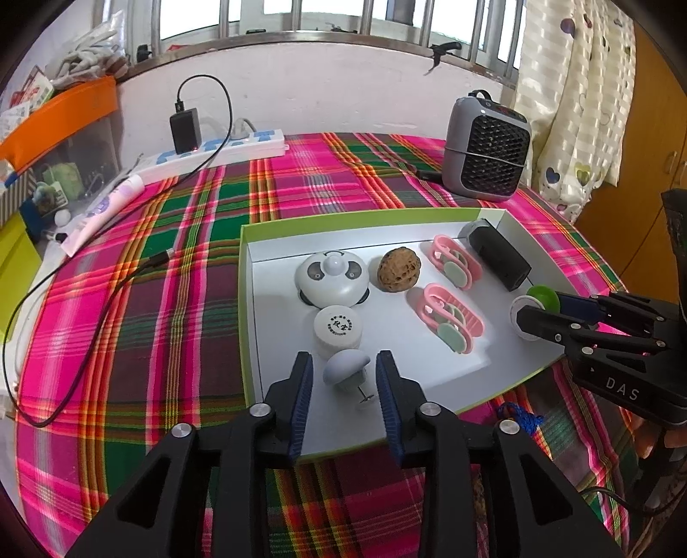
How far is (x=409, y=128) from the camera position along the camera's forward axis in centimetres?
51.2

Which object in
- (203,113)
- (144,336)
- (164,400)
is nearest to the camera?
(164,400)

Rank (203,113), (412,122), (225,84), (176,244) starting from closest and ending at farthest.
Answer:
(176,244) < (225,84) < (203,113) < (412,122)

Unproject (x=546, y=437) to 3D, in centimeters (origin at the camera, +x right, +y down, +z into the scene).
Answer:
(13.2, 9.4, 11.3)

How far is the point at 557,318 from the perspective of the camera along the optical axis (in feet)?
0.396

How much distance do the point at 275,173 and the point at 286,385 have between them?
0.932 feet

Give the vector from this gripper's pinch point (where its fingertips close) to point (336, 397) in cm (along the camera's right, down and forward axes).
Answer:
(-0.3, 2.1, 0.1)

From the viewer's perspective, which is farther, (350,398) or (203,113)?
(203,113)

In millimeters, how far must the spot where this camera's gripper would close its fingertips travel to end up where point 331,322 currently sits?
22

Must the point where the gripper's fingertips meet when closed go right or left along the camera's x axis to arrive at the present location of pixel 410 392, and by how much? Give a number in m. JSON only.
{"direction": "right", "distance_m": 0.024}

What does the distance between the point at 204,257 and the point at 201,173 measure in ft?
0.652

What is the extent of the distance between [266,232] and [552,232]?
365mm

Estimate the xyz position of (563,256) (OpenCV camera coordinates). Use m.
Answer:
(0.278, -0.045, 0.246)

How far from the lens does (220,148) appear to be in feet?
1.004

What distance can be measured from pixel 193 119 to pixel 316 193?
238 mm

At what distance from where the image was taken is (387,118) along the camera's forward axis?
0.488 m

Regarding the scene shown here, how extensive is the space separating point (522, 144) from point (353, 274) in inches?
11.05

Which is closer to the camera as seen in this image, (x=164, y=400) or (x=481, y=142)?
(x=164, y=400)

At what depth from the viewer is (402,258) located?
0.542 ft

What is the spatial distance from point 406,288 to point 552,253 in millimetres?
227

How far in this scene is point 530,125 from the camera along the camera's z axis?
0.218m

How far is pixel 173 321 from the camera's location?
15.3cm

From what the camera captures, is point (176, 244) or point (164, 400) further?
point (176, 244)

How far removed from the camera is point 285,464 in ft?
0.210

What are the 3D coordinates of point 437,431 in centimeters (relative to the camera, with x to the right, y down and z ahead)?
(2.8, 4.1, 6.6)

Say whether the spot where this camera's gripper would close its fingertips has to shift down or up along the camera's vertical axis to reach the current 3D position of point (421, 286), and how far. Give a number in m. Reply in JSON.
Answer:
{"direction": "up", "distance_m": 0.039}

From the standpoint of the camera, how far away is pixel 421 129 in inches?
20.42
